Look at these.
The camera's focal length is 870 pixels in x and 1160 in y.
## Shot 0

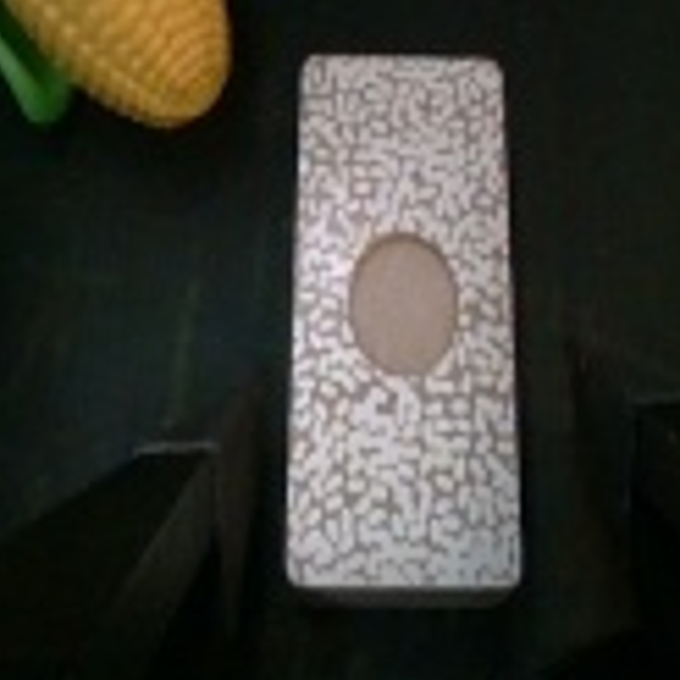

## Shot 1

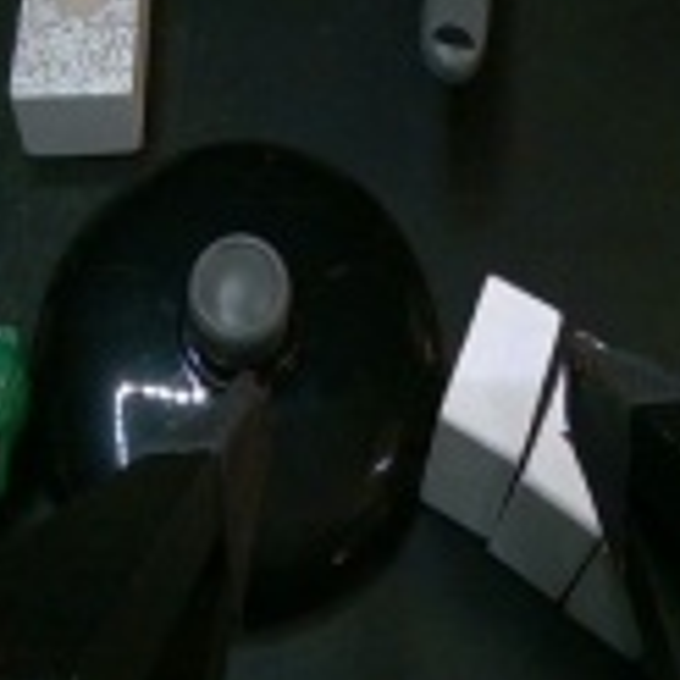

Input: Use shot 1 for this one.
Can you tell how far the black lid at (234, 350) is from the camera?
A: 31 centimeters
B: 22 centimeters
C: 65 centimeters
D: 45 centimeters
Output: B: 22 centimeters
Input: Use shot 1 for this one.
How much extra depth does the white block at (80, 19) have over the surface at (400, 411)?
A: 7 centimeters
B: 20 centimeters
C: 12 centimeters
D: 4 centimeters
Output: D: 4 centimeters
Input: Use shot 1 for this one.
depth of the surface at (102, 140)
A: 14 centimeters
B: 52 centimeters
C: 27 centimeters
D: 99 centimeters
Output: C: 27 centimeters
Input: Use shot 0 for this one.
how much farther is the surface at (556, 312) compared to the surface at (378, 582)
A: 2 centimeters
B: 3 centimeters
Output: B: 3 centimeters
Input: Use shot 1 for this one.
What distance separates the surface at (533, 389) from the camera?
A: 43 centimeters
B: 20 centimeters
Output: B: 20 centimeters
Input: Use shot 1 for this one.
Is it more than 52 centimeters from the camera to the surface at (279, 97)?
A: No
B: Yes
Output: A: No
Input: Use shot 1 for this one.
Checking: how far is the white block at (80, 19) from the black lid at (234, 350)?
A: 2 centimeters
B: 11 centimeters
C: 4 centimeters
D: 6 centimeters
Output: B: 11 centimeters
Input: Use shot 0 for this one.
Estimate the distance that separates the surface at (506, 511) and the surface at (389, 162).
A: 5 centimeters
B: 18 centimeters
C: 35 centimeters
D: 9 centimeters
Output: A: 5 centimeters
